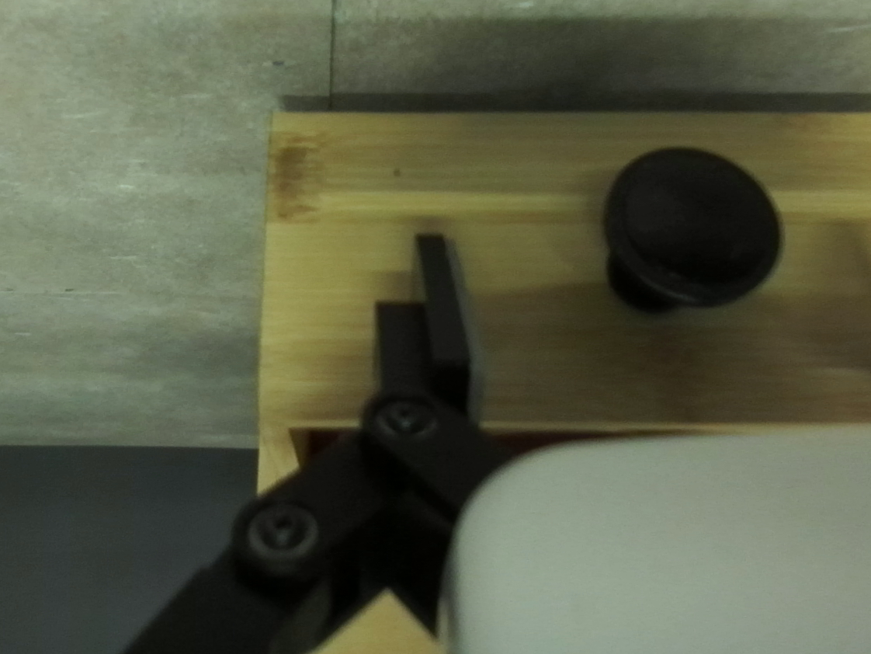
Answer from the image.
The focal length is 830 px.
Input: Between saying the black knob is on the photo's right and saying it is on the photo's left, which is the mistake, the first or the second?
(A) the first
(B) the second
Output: (B)
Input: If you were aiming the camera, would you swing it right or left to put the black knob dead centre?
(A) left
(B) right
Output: (B)
